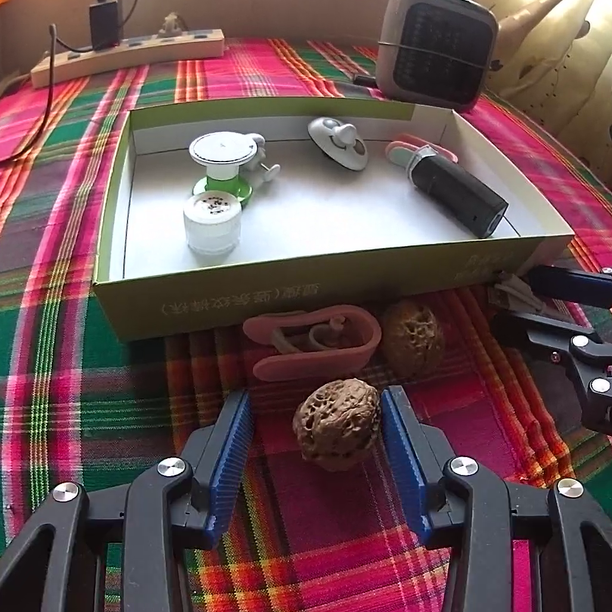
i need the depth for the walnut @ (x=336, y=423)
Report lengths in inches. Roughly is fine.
4 inches

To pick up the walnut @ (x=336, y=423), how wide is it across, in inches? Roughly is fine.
1 inch

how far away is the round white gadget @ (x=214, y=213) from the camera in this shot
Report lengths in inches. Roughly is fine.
6 inches

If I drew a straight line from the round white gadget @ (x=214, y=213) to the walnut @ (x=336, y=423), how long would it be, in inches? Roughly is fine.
4 inches

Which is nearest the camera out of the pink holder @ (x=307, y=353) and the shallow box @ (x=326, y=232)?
the pink holder

